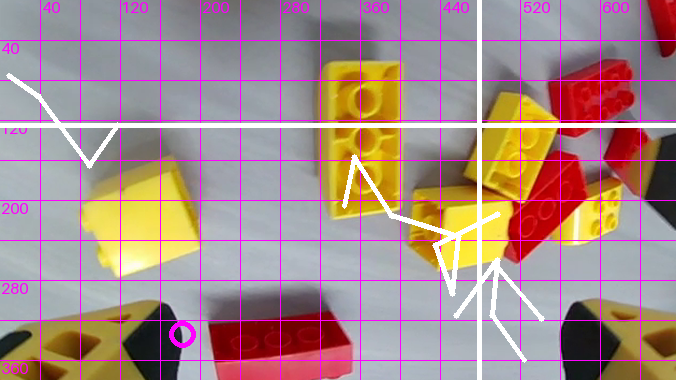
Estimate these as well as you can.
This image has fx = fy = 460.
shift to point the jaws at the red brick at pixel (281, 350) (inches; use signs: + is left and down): (+1, +3)
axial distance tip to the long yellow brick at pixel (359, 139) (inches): 4
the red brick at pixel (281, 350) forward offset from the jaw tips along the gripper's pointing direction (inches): 2
